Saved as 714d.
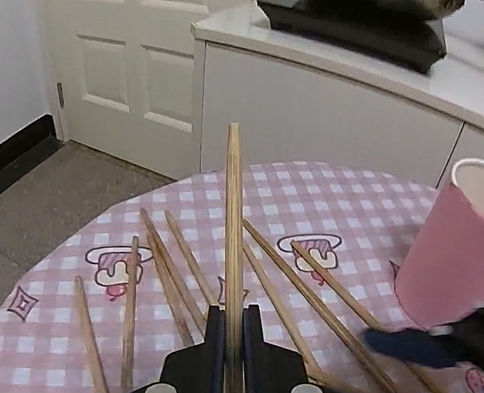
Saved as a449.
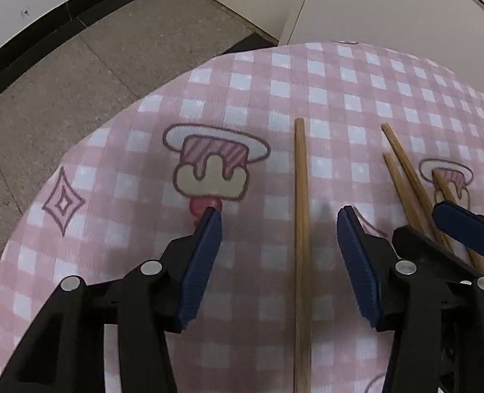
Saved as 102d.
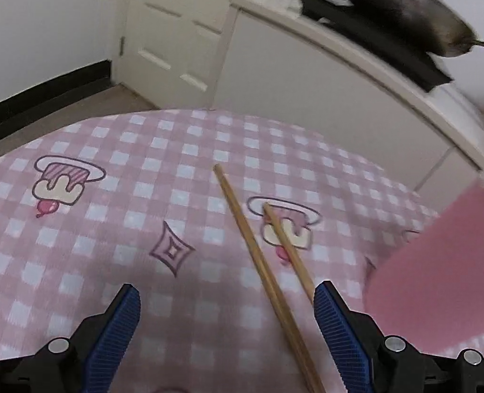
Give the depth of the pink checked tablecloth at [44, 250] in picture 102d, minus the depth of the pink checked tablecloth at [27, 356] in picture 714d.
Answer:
-82 mm
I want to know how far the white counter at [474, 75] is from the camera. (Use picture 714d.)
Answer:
~557 mm
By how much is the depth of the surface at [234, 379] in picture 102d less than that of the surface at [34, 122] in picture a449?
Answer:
714 mm
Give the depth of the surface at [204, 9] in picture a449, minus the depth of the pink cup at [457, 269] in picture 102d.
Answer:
1003 mm
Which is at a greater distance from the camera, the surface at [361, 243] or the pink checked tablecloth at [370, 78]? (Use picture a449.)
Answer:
the pink checked tablecloth at [370, 78]
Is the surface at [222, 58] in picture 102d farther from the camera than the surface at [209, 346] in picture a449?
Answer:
yes
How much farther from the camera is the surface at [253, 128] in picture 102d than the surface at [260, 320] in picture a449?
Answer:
138 mm
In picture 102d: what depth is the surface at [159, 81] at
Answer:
~1301 mm
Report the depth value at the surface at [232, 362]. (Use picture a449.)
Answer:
~112 mm
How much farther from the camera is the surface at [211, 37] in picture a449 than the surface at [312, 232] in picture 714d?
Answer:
736 mm
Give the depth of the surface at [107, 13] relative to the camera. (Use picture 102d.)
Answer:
~1160 mm
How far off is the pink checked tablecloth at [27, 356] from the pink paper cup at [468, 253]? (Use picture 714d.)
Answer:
~289 mm
